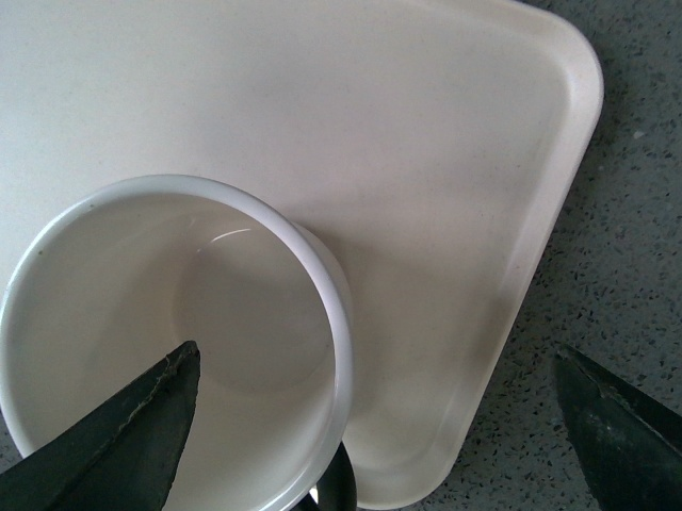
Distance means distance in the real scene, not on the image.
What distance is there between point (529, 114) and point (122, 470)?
19.0cm

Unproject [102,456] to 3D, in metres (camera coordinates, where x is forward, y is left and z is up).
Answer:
(0.065, 0.037, -0.030)

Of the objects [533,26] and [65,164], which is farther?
[65,164]

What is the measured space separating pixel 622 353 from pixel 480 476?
0.270ft

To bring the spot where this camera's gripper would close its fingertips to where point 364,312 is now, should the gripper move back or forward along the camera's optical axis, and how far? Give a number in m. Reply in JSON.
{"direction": "forward", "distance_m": 0.088}

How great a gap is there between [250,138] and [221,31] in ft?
0.169

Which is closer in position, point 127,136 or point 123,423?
point 123,423

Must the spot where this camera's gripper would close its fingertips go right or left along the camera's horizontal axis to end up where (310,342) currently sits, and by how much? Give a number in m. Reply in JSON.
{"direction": "left", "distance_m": 0.022}

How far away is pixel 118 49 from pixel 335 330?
179 millimetres

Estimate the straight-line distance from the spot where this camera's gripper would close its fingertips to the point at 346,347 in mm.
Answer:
7

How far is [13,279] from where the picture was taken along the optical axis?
0.113m

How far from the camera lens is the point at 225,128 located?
19.1 centimetres

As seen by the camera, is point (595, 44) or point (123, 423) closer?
point (123, 423)

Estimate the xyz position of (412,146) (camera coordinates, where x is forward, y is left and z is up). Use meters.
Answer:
(0.186, -0.031, 0.050)

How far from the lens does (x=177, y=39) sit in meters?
0.193

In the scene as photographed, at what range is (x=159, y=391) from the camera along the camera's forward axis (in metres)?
0.080

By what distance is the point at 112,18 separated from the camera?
0.195m

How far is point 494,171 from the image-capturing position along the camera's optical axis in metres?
0.184

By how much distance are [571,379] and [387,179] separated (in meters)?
0.117

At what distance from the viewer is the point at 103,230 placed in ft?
0.399

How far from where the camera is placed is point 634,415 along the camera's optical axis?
7.5cm

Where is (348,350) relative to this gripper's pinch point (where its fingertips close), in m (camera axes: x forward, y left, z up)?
(0.003, 0.006, 0.001)

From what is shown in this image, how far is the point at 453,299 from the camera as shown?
0.186 m

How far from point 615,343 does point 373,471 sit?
12.0 cm

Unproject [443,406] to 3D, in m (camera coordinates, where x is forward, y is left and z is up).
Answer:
(0.186, -0.045, -0.064)

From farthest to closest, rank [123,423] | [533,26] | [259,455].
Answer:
[533,26] > [259,455] > [123,423]

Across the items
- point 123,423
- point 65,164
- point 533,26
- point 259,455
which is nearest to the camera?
point 123,423
